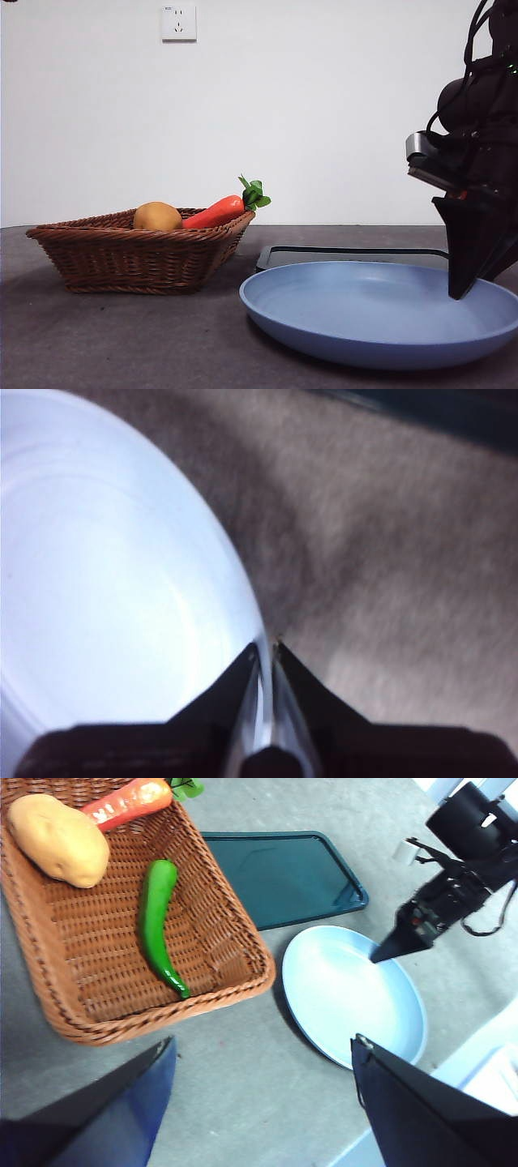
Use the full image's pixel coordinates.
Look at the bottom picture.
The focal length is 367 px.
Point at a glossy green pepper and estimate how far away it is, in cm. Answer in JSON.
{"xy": [155, 924], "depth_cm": 35.7}
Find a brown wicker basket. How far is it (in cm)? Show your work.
Location: (236, 973)
Edges: (22, 945), (223, 877)
Size in the image = sqrt((223 - 22)**2 + (945 - 877)**2) = 212 px
Physical size ~ 20.0 cm
Depth = focal length * physical size / size in the image = 367 * 20.0 / 212 = 34.6 cm
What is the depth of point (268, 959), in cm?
35.8
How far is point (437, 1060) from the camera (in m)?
0.469
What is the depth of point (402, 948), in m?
0.462
